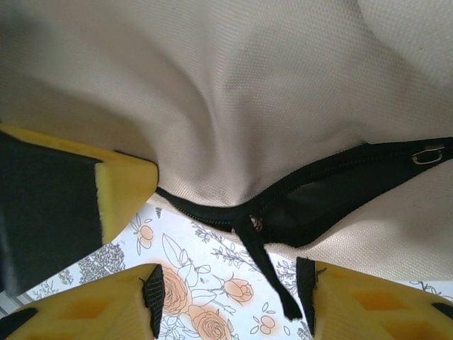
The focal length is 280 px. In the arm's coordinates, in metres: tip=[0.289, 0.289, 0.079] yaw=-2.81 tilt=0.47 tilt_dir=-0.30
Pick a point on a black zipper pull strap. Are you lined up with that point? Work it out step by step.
Black zipper pull strap: pixel (244, 228)
Where the gripper would land: (265, 228)
Error right in the picture ≈ -0.008 m
Error up in the picture ≈ 0.002 m
Picture right, in the arm's axes = (cos(yaw), sin(yaw)) = (cos(-2.81), sin(-2.81)) = (-0.946, -0.326)
Picture up, in the arm's axes = (-sin(yaw), cos(yaw)) = (0.326, -0.946)
Move = error right × picture right + error up × picture up = -0.008 × (-0.946, -0.326) + 0.002 × (0.326, -0.946) = (0.008, 0.001) m
Target = tip + move = (0.289, 0.289) + (0.008, 0.001) = (0.297, 0.290) m
Length of the move = √(0.008² + 0.001²) = 0.008 m
Lined up (within 0.02 m)? 0.008 < 0.02, so yes
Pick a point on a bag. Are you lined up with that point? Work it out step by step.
Bag: pixel (293, 120)
Where the gripper would land: (265, 228)
Error right in the picture ≈ 0.014 m
Error up in the picture ≈ 0.051 m
Picture right, in the arm's axes = (cos(yaw), sin(yaw)) = (cos(-2.81), sin(-2.81)) = (-0.946, -0.326)
Picture up, in the arm's axes = (-sin(yaw), cos(yaw)) = (0.326, -0.946)
Move = error right × picture right + error up × picture up = 0.014 × (-0.946, -0.326) + 0.051 × (0.326, -0.946) = (0.003, -0.053) m
Target = tip + move = (0.289, 0.289) + (0.003, -0.053) = (0.292, 0.236) m
Length of the move = √(0.003² + (-0.053)²) = 0.053 m
Lined up (within 0.02 m)? 0.053 ≥ 0.02, so no
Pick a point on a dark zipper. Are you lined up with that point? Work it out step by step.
Dark zipper: pixel (427, 154)
Where the gripper would land: (265, 228)
Error right in the picture ≈ 0.062 m
Error up in the picture ≈ 0.038 m
Picture right, in the arm's axes = (cos(yaw), sin(yaw)) = (cos(-2.81), sin(-2.81)) = (-0.946, -0.326)
Picture up, in the arm's axes = (-sin(yaw), cos(yaw)) = (0.326, -0.946)
Move = error right × picture right + error up × picture up = 0.062 × (-0.946, -0.326) + 0.038 × (0.326, -0.946) = (-0.046, -0.056) m
Target = tip + move = (0.289, 0.289) + (-0.046, -0.056) = (0.243, 0.233) m
Length of the move = √((-0.046)² + (-0.056)²) = 0.072 m
Lined up (within 0.02 m)? 0.072 ≥ 0.02, so no
